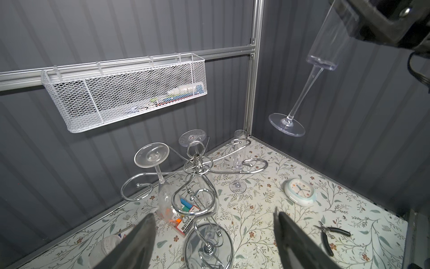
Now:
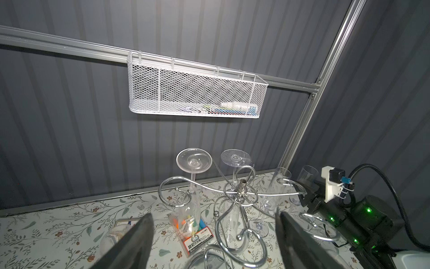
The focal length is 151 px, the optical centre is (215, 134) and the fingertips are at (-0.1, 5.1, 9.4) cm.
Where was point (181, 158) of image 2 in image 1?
[139, 157]
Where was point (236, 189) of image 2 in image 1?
[194, 164]
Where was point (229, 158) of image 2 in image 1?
[187, 140]
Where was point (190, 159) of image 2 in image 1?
[148, 156]
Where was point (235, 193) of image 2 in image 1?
[193, 167]
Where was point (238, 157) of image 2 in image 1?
[194, 136]
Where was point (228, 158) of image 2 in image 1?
[186, 140]
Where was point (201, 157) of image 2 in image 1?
[159, 149]
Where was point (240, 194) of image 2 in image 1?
[198, 166]
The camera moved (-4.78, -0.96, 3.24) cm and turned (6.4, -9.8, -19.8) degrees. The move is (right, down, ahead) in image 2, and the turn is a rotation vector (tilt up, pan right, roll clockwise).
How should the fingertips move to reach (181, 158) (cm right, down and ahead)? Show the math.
Match in image 1: (139, 157)
Lens distortion: small
Without the rotation = (139, 157) rotated by (-6.4, 9.8, 19.8) degrees = (162, 150)
Parallax in x = 162 - 181 = -19 px
Pixels from centre = 162 - 215 = -53 px
Depth = (focal length * move right - pixels from centre * move ahead) / parallax = (151 * (-4.78) - (-53) * 3.24) / (-19) = (-721.78 - (-171.72)) / (-19) = -550.06 / (-19) = 29.0 cm
Right of the camera ≈ -6.4 cm
Down from the camera ≈ 4.2 cm
Offset = (right, down, depth) - fingertips = (-6.4, 4.2, 29.0) - (-0.1, 5.1, 9.4) = (-6.3, -0.9, 19.6) cm
Would the fingertips close on that exact spot? no
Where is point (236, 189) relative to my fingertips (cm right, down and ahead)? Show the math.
Match in image 1: (194, 164)
Lens distortion: small
Without the rotation = (194, 164) rotated by (-6.4, 9.8, 19.8) degrees = (207, 176)
Parallax in x = 207 - 236 = -29 px
Pixels from centre = 207 - 215 = -8 px
Depth = (focal length * move right - pixels from centre * move ahead) / parallax = (151 * (-4.78) - (-8) * 3.24) / (-29) = (-721.78 - (-25.92)) / (-29) = -695.86 / (-29) = 24.0 cm
Right of the camera ≈ 3.3 cm
Down from the camera ≈ 8.2 cm
Offset = (right, down, depth) - fingertips = (3.3, 8.2, 24.0) - (-0.1, 5.1, 9.4) = (3.4, 3.1, 14.6) cm
Would the fingertips close on that exact spot? no
